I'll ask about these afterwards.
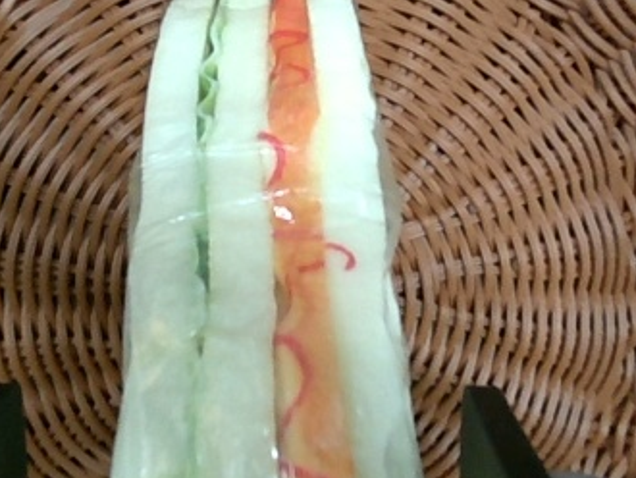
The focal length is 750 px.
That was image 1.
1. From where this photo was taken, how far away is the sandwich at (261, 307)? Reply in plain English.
13.0 cm, roughly.
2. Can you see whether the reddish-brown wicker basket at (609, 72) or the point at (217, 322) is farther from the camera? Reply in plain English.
The reddish-brown wicker basket at (609, 72) is deeper.
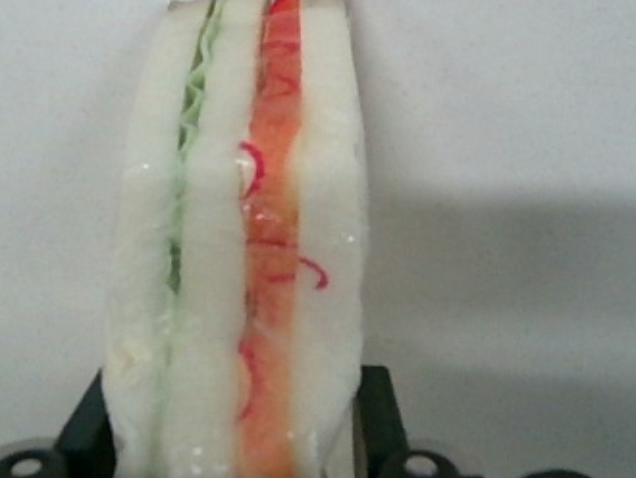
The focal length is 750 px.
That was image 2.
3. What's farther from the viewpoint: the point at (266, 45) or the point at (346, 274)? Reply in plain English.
The more distant is the point at (266, 45).
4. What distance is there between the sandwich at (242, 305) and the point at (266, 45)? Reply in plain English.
approx 6.3 cm
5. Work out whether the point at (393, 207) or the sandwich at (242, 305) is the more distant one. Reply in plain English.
The point at (393, 207), I'd say.
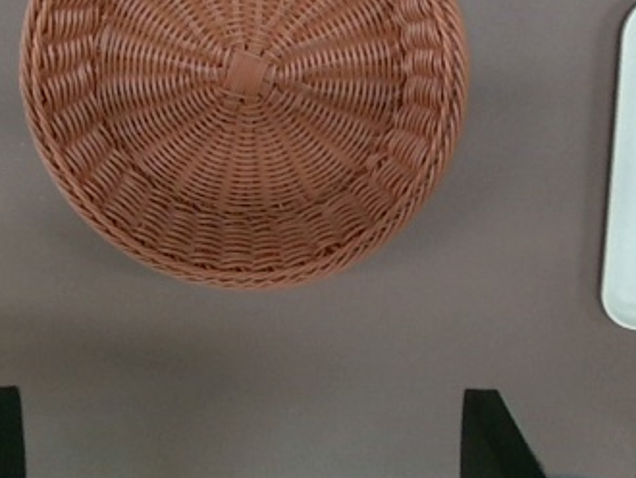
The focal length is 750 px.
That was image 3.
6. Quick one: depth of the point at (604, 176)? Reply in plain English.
It's roughly 57.0 cm from the lens.
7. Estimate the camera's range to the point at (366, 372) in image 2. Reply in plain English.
It's about 15.3 cm away.
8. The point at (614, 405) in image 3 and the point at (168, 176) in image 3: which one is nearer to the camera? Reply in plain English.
The point at (168, 176) in image 3 is closest.
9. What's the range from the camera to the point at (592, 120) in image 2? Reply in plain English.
The point at (592, 120) in image 2 sits about 19.4 cm away.
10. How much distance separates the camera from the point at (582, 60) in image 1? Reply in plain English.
The camera is 21.6 cm from the point at (582, 60) in image 1.
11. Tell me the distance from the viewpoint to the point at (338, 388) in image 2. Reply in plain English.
About 13.2 cm.
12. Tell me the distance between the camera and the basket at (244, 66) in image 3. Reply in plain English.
About 51.8 cm from the camera.
